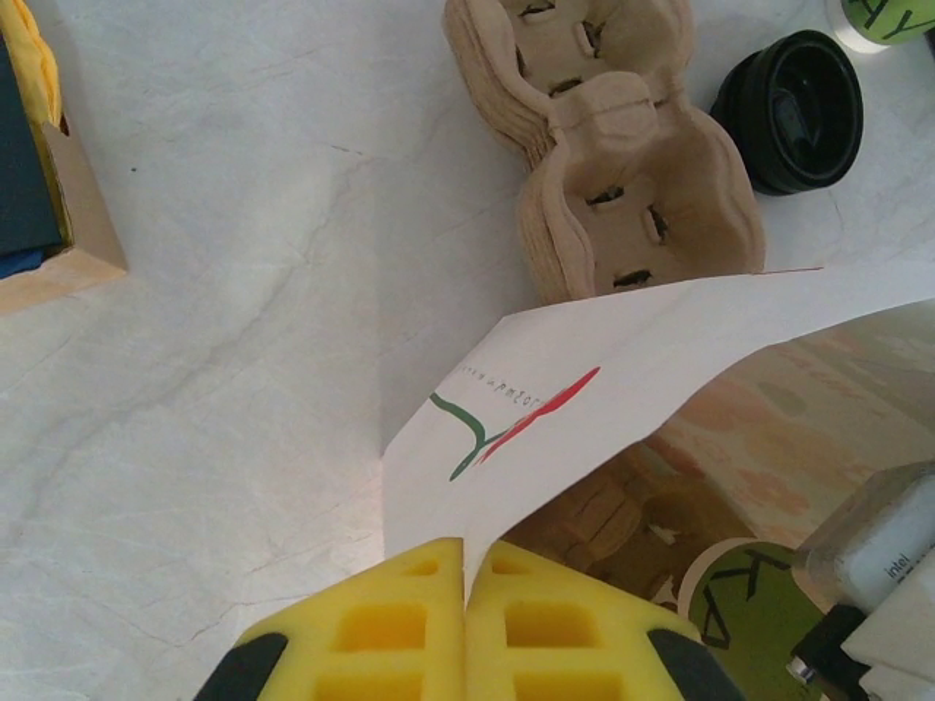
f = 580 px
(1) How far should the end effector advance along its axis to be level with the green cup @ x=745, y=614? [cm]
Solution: 8.0 cm.
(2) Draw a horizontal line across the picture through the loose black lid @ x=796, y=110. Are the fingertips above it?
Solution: No.
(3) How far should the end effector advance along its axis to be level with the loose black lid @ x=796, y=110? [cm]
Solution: 31.4 cm.
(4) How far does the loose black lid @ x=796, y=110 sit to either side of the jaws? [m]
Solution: 0.210 m right.
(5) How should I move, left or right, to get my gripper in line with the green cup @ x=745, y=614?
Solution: Right.
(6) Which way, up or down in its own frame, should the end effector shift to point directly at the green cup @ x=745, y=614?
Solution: Down.
